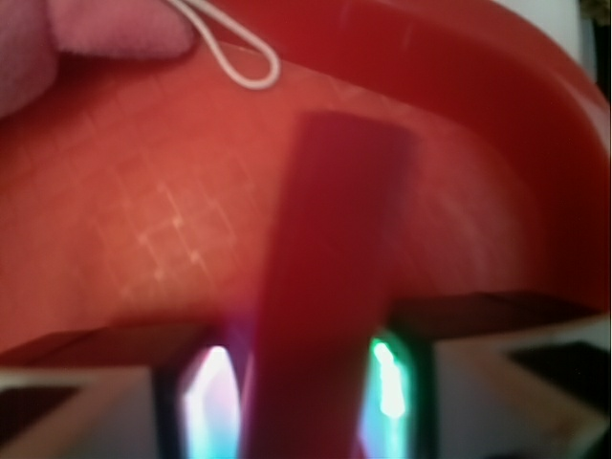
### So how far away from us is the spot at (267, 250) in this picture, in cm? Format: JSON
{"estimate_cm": 6.8}

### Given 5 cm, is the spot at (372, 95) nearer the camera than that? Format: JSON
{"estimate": false}

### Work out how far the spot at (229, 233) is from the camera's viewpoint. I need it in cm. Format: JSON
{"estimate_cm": 6.9}

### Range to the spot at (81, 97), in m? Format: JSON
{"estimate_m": 0.069}

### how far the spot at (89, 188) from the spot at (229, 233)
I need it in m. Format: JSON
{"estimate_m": 0.034}

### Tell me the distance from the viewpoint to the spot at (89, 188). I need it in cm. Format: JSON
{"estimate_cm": 6.9}

